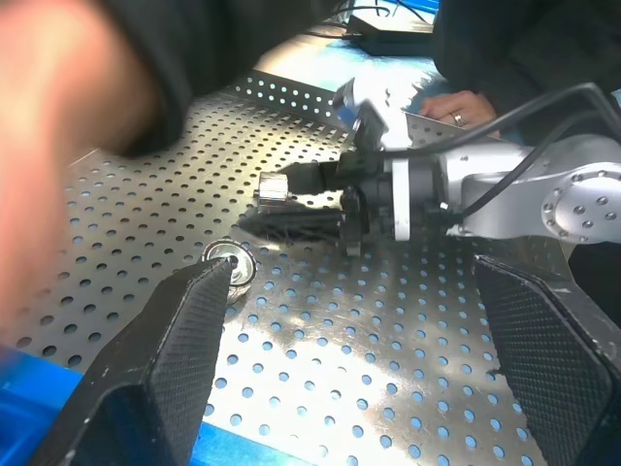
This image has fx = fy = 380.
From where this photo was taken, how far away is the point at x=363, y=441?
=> It's 0.191 metres away.
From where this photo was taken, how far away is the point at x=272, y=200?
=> It's 0.294 metres away.
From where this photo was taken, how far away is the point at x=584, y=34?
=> It's 0.469 metres away.
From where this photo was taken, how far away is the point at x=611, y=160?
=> It's 0.207 metres away.
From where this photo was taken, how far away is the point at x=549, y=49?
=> It's 0.501 metres away.
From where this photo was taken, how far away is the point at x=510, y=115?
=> It's 0.222 metres away.
